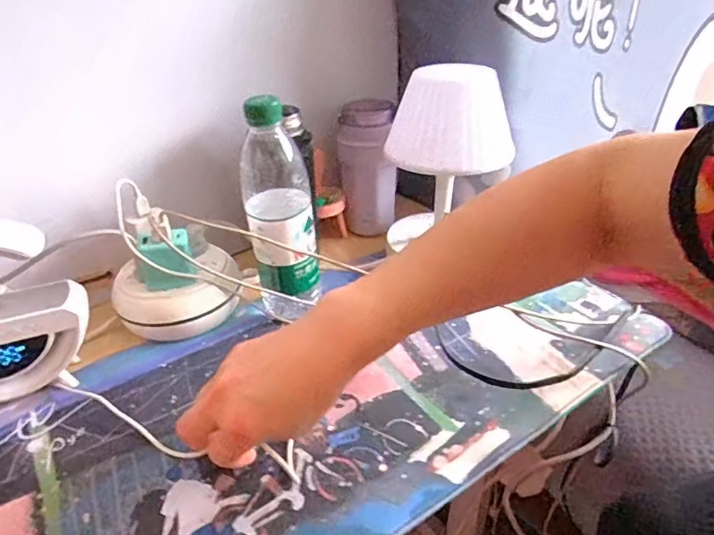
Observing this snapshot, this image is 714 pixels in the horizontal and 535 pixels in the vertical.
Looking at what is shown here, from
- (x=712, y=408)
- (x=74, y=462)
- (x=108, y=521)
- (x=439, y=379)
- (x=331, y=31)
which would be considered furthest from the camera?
(x=331, y=31)

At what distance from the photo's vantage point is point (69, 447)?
0.40 m

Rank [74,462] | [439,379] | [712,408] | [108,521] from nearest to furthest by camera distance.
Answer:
[108,521] < [74,462] < [439,379] < [712,408]

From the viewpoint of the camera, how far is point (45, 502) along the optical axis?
1.167ft

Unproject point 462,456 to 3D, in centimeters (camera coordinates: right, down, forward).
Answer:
(8.1, 14.6, 38.9)

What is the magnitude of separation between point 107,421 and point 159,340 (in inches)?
4.02

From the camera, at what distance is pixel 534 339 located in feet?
1.61

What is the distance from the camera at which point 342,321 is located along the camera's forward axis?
0.32m

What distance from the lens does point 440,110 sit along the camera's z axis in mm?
483

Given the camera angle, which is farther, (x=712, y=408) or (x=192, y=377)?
(x=712, y=408)

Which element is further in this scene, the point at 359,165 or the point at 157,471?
the point at 359,165

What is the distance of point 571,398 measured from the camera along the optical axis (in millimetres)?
429

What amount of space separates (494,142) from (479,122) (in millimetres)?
28

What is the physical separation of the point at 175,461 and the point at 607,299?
45.0cm

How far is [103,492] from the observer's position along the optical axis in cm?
36.4

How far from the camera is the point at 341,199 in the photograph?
663 mm

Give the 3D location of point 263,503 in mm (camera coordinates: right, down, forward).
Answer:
(-67, 170, 357)

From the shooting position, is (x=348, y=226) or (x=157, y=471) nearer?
(x=157, y=471)

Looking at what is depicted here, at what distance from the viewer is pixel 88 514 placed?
0.35 m

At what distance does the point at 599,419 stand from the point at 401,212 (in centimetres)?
37.1

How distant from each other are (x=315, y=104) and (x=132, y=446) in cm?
62.5

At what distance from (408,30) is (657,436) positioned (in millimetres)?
570

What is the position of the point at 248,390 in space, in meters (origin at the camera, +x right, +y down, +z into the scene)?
(-0.070, 0.080, 0.319)
